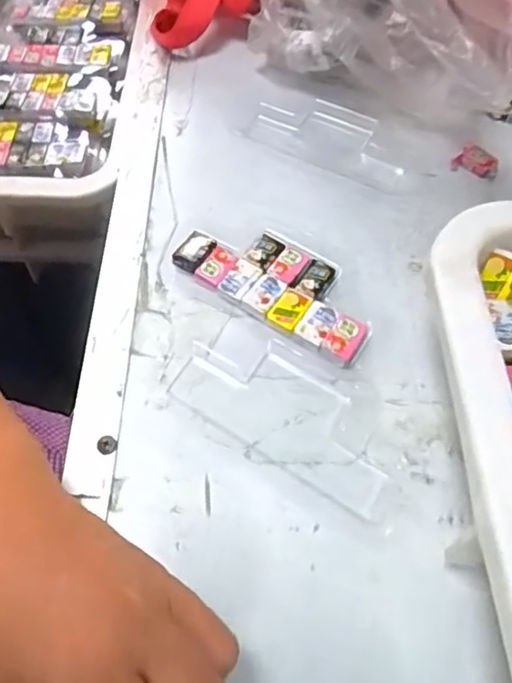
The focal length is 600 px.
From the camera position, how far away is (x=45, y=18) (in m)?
0.56

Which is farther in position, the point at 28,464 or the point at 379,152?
the point at 379,152

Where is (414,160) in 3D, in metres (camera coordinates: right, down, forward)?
(0.107, -0.126, 0.421)

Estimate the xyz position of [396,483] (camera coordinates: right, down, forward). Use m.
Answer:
(0.065, 0.066, 0.311)

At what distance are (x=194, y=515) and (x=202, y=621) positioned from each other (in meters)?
0.07

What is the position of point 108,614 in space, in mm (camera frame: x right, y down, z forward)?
(-49, 89, 205)

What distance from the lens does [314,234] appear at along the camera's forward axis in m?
0.38

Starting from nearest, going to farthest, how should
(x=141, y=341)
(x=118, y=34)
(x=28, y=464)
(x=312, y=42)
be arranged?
(x=28, y=464), (x=141, y=341), (x=312, y=42), (x=118, y=34)

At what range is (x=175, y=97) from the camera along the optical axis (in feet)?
1.47

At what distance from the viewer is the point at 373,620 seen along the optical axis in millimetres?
279

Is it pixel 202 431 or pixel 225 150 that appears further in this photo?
pixel 225 150

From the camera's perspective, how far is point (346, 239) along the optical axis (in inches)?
15.07

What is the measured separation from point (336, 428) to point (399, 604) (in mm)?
80

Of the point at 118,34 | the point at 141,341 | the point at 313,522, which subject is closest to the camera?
the point at 313,522

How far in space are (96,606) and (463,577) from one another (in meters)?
0.16

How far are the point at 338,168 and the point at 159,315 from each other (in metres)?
0.17

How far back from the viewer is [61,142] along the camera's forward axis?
48.2 cm

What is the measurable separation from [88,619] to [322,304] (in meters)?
0.21

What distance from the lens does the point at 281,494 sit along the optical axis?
301 mm

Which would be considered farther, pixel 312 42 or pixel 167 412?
pixel 312 42

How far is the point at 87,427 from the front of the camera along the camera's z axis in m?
0.31

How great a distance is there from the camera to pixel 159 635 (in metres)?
0.21

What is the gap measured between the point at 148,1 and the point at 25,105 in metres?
0.17
